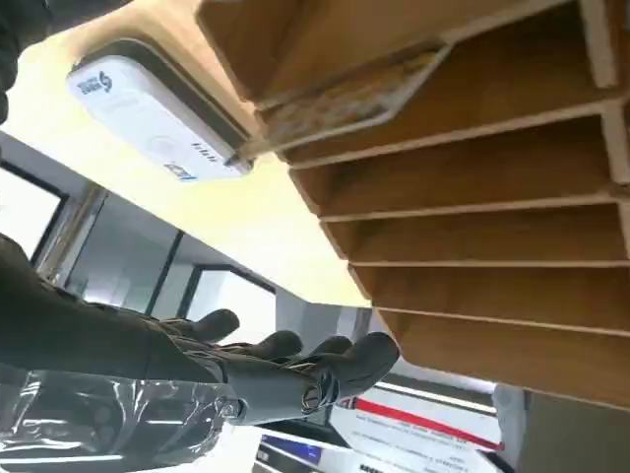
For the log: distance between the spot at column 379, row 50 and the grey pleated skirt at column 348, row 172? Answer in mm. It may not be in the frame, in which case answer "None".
None
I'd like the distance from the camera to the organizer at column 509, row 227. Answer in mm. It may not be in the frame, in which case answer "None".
151
